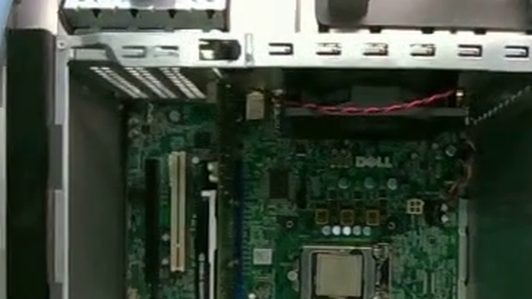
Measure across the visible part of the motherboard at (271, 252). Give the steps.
Actual size ≈ 24.4 cm
Endpoints: (128, 252), (459, 254)
Size in pixels = √((459 − 128)² + (254 − 252)²) = 331 px
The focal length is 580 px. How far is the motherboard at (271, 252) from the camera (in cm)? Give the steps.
Depth = focal length × actual size / size in pixels = 580 × 24.4 / 331 = 42.8 cm
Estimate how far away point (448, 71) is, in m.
0.273
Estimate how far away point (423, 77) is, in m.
0.277
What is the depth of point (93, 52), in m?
0.294
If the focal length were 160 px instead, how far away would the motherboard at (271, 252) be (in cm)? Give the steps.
Depth = focal length × actual size / size in pixels = 160 × 24.4 / 331 = 11.8 cm
